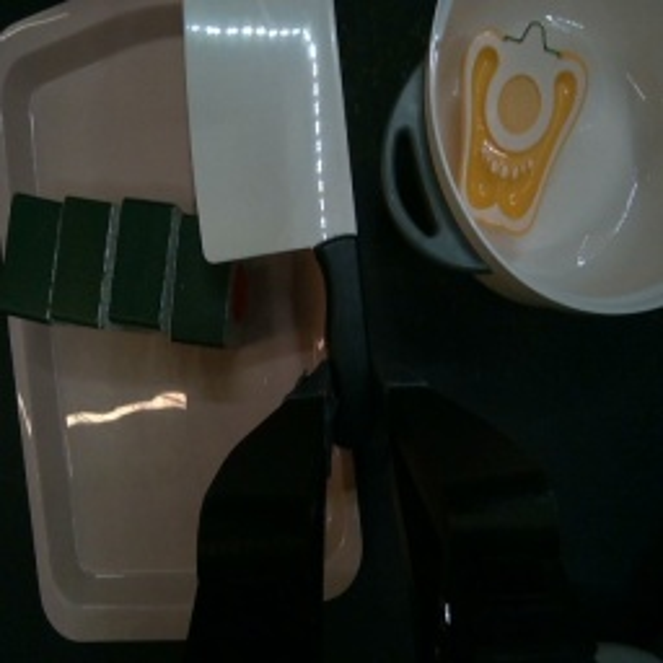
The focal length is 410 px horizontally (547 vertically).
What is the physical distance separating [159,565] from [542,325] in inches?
7.67

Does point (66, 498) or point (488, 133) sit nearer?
point (488, 133)

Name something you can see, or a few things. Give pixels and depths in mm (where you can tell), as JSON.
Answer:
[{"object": "pink tray", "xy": [130, 441], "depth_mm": 192}, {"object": "white pot", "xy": [532, 156], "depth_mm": 163}, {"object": "broad silver blade", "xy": [260, 130]}, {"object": "black handle", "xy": [332, 325]}]

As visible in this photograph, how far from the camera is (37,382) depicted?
19.0cm

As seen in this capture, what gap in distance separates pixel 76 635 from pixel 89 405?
79mm

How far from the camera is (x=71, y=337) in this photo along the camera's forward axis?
0.645ft

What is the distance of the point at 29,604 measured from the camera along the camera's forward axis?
0.631 ft

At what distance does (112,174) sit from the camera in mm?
199

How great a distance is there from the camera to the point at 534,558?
0.071m

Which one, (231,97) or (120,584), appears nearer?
(231,97)

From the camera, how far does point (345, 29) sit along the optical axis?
7.76 inches

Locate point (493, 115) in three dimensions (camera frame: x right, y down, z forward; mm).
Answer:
(65, -65, 161)

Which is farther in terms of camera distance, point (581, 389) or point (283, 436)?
point (581, 389)

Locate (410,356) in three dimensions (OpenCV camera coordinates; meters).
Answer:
(0.036, 0.008, 0.186)

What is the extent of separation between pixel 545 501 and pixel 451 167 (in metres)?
0.118

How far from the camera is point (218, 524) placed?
71mm

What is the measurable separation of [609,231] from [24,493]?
285 millimetres

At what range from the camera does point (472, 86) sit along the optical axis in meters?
0.159
